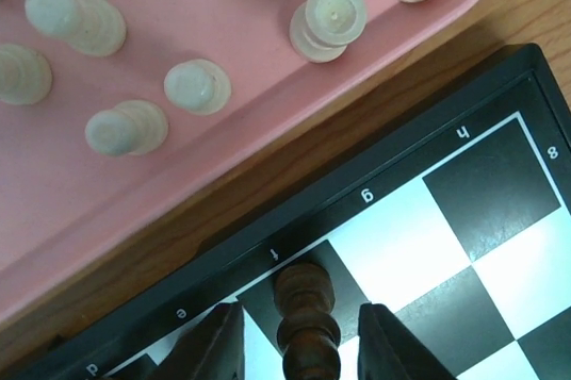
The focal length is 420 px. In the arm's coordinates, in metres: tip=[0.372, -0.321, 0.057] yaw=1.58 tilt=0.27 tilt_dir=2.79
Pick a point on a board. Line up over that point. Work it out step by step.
Board: at (475, 224)
Where the gripper would land: (302, 328)
Offset right in the picture ≈ 0.053 m
Offset up in the picture ≈ 0.016 m
Picture right, in the arm's axes = (cos(yaw), sin(yaw)) = (cos(1.58), sin(1.58)) = (-0.009, 1.000)
Picture up, in the arm's axes = (-sin(yaw), cos(yaw)) = (-1.000, -0.009)
Move = offset right * picture right + offset up * picture up = 0.053 * (-0.009, 1.000) + 0.016 * (-1.000, -0.009) = (-0.016, 0.053) m
Goal = tip + move = (0.372, -0.321) + (-0.016, 0.053) = (0.356, -0.268) m
Distance to move = sqrt((-0.016)^2 + 0.053^2) = 0.055 m
Lined up before moving (within 0.02 m)? 0.055 >= 0.02, so no
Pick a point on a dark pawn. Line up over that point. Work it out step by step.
Dark pawn: at (309, 335)
Where the gripper would land: (302, 328)
Offset right in the picture ≈ 0.002 m
Offset up in the picture ≈ 0.000 m
Picture right, in the arm's axes = (cos(yaw), sin(yaw)) = (cos(1.58), sin(1.58)) = (-0.009, 1.000)
Picture up, in the arm's axes = (-sin(yaw), cos(yaw)) = (-1.000, -0.009)
Move = offset right * picture right + offset up * picture up = 0.002 * (-0.009, 1.000) + 0.000 * (-1.000, -0.009) = (0.000, 0.002) m
Goal = tip + move = (0.372, -0.321) + (0.000, 0.002) = (0.372, -0.319) m
Distance to move = sqrt(0.000^2 + 0.002^2) = 0.002 m
Lined up before moving (within 0.02 m)? 0.002 < 0.02, so yes
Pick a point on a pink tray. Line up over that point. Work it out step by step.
Pink tray: at (51, 203)
Where the gripper would land: (302, 328)
Offset right in the picture ≈ -0.072 m
Offset up in the picture ≈ 0.022 m
Picture right, in the arm's axes = (cos(yaw), sin(yaw)) = (cos(1.58), sin(1.58)) = (-0.009, 1.000)
Picture up, in the arm's axes = (-sin(yaw), cos(yaw)) = (-1.000, -0.009)
Move = offset right * picture right + offset up * picture up = -0.072 * (-0.009, 1.000) + 0.022 * (-1.000, -0.009) = (-0.021, -0.072) m
Goal = tip + move = (0.372, -0.321) + (-0.021, -0.072) = (0.351, -0.393) m
Distance to move = sqrt((-0.021)^2 + (-0.072)^2) = 0.075 m
Lined up before moving (within 0.02 m)? 0.075 >= 0.02, so no
